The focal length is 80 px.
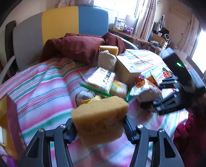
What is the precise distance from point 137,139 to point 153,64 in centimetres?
51.4

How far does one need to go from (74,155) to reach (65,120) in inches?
2.98

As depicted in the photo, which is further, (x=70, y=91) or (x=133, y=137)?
(x=70, y=91)

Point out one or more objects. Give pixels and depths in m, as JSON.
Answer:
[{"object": "striped cloth", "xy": [42, 82], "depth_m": 0.187}]

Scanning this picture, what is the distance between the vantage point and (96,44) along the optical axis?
0.264 m

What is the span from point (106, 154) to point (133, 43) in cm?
110.9

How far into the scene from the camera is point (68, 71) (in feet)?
0.786

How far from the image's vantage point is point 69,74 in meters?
0.232

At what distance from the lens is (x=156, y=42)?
1276 mm

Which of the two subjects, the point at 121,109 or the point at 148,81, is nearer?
the point at 121,109

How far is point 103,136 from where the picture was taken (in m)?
0.097

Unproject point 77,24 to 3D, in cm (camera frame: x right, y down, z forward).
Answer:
(-23.6, -66.3, 56.6)

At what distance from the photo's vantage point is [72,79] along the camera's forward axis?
0.218 m

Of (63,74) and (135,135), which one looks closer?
(135,135)

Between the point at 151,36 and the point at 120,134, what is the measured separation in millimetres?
2340

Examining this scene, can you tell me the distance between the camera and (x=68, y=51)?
9.57 inches

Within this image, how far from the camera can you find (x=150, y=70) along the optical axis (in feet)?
1.145

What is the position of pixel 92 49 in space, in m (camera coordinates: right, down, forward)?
(-0.032, -0.138, 0.246)
